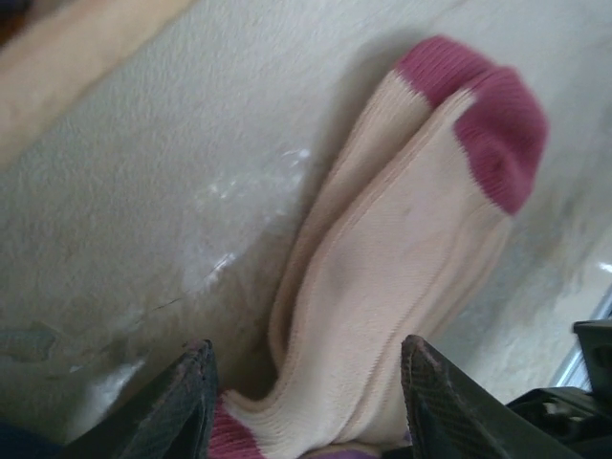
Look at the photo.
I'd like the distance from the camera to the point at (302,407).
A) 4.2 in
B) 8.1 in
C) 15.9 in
A
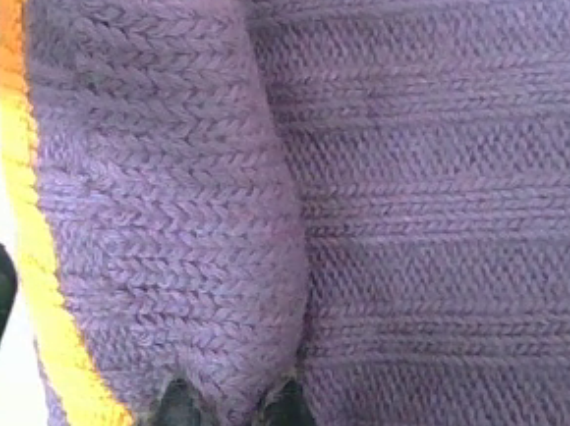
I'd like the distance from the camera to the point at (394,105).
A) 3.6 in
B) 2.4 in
A
